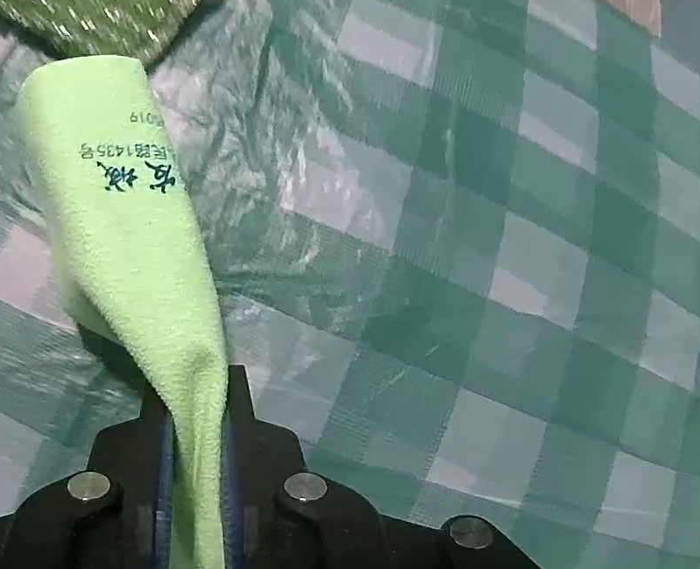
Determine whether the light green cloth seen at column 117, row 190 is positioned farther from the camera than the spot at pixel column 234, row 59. nope
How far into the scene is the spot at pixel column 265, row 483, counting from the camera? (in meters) 0.085 metres
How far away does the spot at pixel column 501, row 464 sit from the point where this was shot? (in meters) 0.156 metres
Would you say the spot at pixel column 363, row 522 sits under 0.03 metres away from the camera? nope
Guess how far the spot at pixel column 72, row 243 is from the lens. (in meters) 0.098 metres
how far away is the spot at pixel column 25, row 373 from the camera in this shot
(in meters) 0.127 metres
